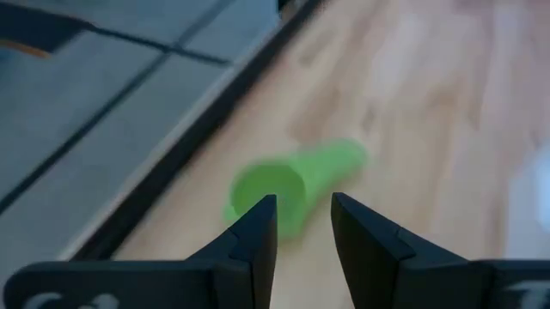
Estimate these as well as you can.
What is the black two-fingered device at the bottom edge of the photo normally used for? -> Gripping and picking up objects.
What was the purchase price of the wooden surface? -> The price of the wooden surface cannot be determined from the photo.
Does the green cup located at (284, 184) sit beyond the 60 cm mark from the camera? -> no
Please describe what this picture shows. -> The picture shows a blurry view of a bright green object with a round, open end lying on a light wooden surface, with the black fingers of a gripper in the foreground and a grey tiled area to the left.
